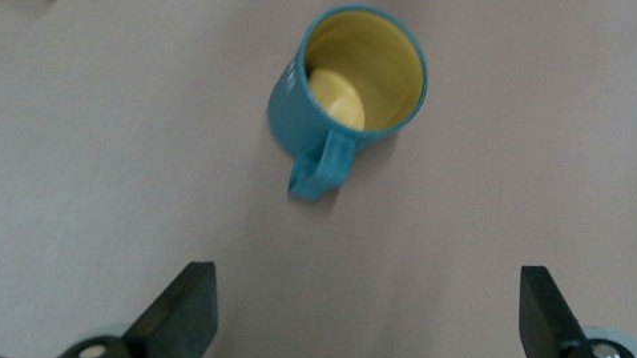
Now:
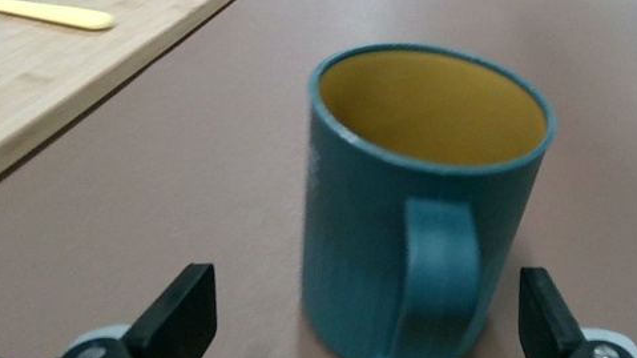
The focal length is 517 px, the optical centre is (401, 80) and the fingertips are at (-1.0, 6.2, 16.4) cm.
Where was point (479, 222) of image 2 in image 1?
[358, 148]
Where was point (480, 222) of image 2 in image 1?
[359, 147]
